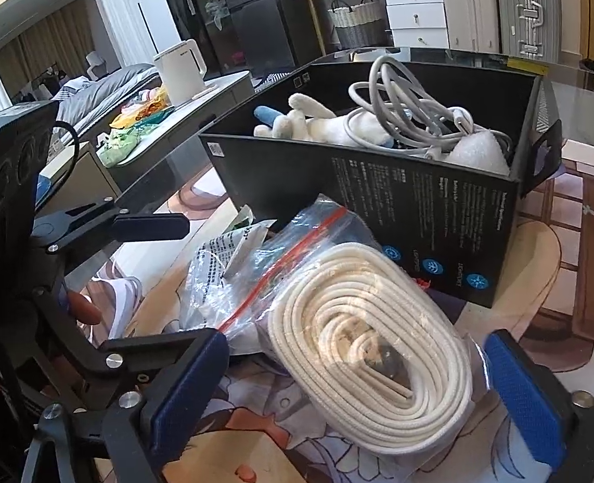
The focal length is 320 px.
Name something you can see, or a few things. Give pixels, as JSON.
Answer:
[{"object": "bagged rope coil", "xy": [373, 348]}]

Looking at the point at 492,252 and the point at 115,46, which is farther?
the point at 115,46

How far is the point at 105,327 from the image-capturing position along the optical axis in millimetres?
206

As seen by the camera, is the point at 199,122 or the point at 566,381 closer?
the point at 566,381

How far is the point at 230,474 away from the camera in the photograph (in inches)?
4.45

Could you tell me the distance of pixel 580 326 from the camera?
0.327 ft

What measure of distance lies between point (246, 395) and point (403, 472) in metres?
0.079

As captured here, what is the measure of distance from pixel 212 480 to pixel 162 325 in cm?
10.3

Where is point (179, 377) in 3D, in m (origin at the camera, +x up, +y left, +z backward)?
(-0.039, 0.036, -0.084)

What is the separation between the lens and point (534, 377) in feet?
0.208

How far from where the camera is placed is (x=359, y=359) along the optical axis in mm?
100

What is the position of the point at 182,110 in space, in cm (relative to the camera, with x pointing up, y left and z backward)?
(43.4, 40.4, -97.2)

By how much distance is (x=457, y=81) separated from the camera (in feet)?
0.541

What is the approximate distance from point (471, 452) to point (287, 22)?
7.849ft

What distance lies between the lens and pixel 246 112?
0.205 m

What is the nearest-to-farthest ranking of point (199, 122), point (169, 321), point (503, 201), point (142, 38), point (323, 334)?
point (503, 201), point (323, 334), point (169, 321), point (199, 122), point (142, 38)

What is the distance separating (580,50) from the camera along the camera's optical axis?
1157mm

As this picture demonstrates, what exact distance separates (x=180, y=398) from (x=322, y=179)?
0.104 m
